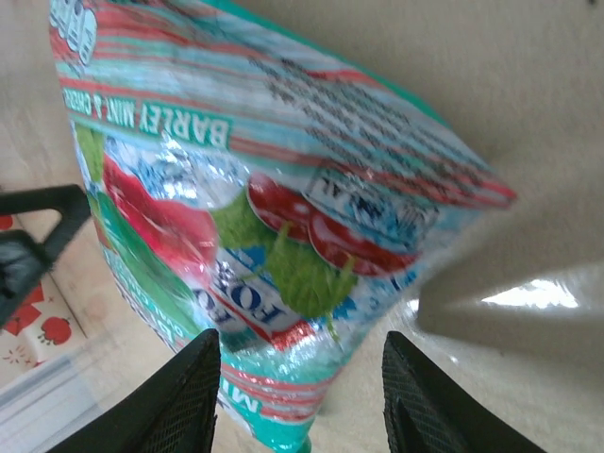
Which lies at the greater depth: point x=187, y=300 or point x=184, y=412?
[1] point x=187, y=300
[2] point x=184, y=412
[1]
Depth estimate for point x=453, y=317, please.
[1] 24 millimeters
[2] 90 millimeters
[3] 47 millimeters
[2]
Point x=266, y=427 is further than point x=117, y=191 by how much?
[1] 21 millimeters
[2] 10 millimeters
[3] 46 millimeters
[1]
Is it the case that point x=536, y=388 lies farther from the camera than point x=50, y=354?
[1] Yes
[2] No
[2]
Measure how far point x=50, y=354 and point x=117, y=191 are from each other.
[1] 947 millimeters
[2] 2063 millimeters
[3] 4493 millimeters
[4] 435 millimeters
[4]
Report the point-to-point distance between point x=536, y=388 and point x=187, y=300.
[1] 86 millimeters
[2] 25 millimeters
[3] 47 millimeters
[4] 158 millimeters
[1]
